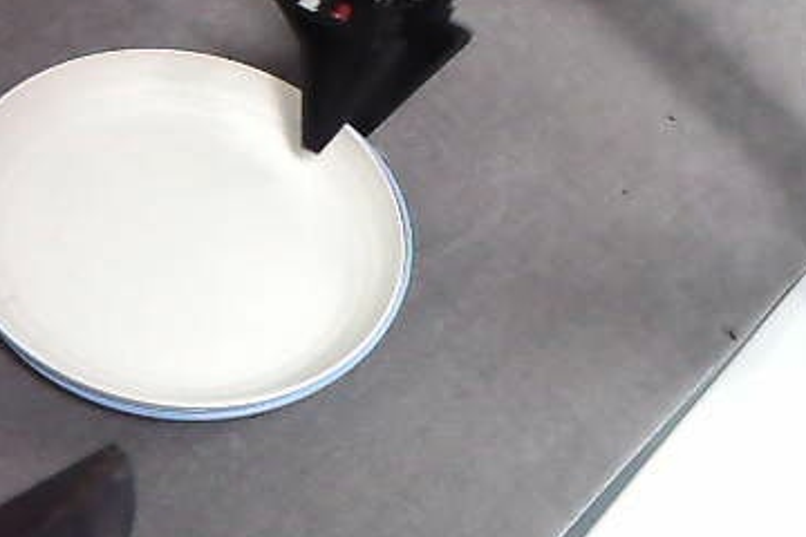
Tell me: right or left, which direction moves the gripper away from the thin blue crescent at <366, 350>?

right

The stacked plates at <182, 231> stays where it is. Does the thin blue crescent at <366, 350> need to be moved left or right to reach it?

left

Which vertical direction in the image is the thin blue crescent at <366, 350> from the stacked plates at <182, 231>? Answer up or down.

down

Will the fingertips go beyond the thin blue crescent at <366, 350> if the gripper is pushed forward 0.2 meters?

No

